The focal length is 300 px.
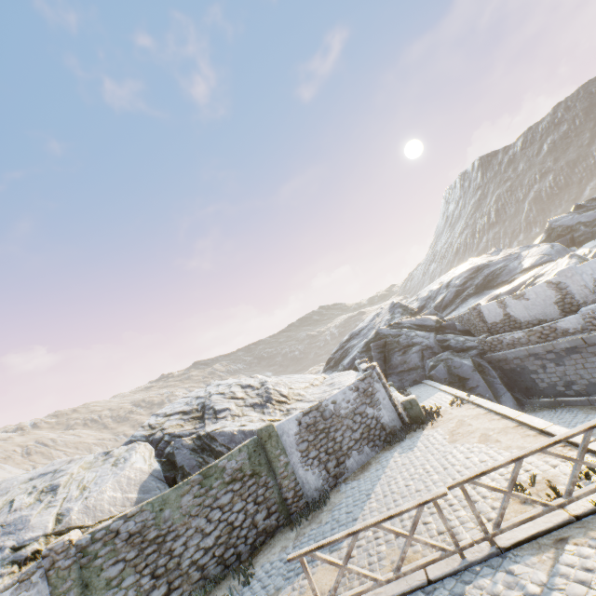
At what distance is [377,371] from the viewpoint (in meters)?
14.1

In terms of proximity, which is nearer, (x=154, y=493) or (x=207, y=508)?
(x=207, y=508)

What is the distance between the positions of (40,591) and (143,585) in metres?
2.40

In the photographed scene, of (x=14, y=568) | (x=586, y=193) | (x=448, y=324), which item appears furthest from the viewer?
(x=586, y=193)

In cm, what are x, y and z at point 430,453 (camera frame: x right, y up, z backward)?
(458, -538, -1028)

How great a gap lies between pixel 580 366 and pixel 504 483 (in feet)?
40.1

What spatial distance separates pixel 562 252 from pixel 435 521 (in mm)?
30436

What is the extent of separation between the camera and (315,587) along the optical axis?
19.3 feet

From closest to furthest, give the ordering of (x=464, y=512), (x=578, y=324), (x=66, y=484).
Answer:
(x=464, y=512), (x=66, y=484), (x=578, y=324)

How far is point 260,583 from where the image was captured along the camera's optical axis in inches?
309

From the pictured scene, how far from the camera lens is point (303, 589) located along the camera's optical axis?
6.90 m

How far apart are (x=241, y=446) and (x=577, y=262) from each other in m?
23.6

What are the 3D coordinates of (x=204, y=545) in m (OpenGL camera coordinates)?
(-2.86, -7.55, -9.10)

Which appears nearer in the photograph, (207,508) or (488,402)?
(207,508)

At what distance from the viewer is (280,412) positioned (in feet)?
58.6

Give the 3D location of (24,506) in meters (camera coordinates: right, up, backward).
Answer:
(-9.32, -7.10, -10.16)

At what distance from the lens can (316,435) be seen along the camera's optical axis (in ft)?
38.8

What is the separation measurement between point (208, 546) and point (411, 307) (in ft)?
95.1

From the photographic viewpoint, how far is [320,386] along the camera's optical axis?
22.5 meters

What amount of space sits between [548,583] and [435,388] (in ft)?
46.0

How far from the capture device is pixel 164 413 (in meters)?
20.5

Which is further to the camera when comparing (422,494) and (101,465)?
(101,465)

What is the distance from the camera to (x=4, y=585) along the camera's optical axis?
7254mm
